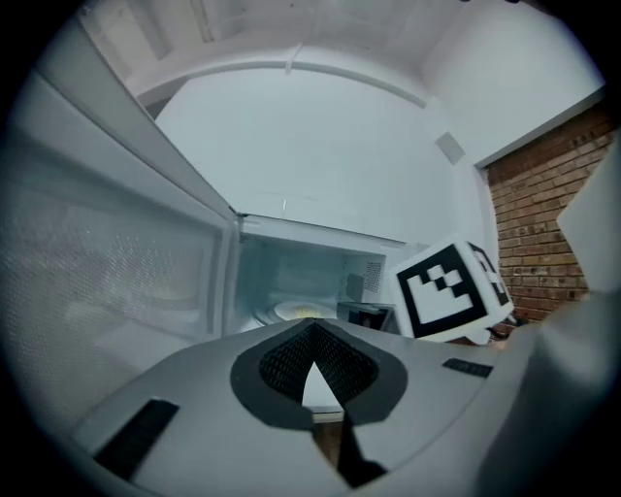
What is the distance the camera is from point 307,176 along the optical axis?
24.60 inches

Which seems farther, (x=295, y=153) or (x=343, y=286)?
(x=295, y=153)

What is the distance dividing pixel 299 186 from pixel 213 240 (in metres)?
0.529

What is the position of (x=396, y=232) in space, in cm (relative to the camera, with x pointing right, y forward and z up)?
(40.2, 63.8, 6.7)

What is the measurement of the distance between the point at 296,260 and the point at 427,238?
68.8 cm

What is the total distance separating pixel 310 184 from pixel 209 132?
27.00 inches

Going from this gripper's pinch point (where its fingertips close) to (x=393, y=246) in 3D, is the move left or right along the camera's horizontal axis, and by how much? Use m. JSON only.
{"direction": "right", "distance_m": 0.153}

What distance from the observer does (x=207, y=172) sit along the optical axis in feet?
1.907

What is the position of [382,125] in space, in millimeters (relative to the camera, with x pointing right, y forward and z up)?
(450, 716, 767)

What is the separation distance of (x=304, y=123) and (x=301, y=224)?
758mm

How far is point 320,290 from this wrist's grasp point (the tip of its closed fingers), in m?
0.395

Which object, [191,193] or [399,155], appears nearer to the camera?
[191,193]

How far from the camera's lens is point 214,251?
0.534 ft

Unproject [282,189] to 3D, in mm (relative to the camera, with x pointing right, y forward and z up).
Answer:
(-126, 607, 248)

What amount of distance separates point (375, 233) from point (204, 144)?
1008 millimetres

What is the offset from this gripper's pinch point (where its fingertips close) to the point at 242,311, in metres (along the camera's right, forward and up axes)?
(-0.145, 0.148, -0.074)

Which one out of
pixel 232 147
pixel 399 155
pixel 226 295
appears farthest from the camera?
pixel 399 155

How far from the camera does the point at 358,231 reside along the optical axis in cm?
59.8

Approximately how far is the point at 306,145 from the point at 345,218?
42.7 centimetres

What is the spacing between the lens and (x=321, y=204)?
2.018 ft

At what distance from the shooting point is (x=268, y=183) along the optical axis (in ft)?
1.980

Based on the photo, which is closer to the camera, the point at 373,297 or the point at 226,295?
the point at 226,295

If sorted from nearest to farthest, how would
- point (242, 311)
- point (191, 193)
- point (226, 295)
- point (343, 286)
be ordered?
point (191, 193), point (226, 295), point (242, 311), point (343, 286)

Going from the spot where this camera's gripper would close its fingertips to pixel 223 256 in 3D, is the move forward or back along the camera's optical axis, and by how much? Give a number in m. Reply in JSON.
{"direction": "forward", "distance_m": 0.077}

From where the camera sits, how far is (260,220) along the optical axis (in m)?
0.231

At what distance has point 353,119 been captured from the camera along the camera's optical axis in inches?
27.38

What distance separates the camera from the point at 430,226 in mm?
665
